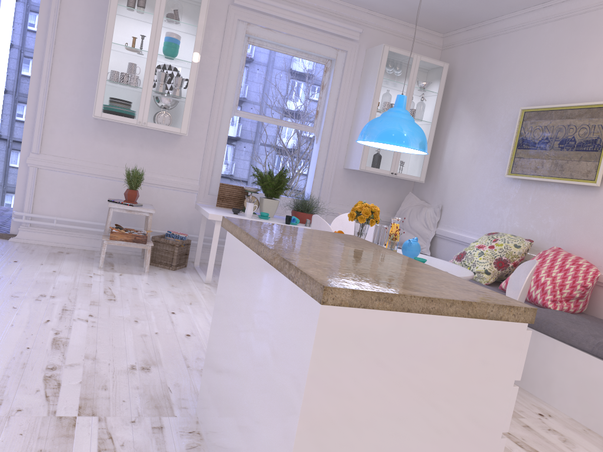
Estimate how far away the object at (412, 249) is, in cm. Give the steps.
Opposite edges: (413, 238), (413, 258)
Real size ≈ 15.2 cm
Size in pixels = 258 - 238 = 20 px
Focal length ≈ 520 px
Depth = focal length × real size / size in pixels = 520 × 15.2 / 20 = 395.2 cm
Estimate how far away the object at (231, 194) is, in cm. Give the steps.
Opposite edges: (217, 194), (245, 199)
Real size ≈ 27.6 cm
Size in pixels = √((245 - 217)² + (199 - 194)²) = 28 px
Depth = focal length × real size / size in pixels = 520 × 27.6 / 28 = 512.6 cm
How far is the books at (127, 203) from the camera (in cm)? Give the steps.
Opposite edges: (107, 200), (142, 206)
Real size ≈ 31.5 cm
Size in pixels = √((142 - 107)² + (206 - 200)²) = 36 px
Depth = focal length × real size / size in pixels = 520 × 31.5 / 36 = 455.0 cm
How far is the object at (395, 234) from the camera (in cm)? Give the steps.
Opposite edges: (397, 217), (391, 250)
Real size ≈ 25.2 cm
Size in pixels = √((397 - 391)² + (250 - 217)²) = 34 px
Depth = focal length × real size / size in pixels = 520 × 25.2 / 34 = 385.4 cm
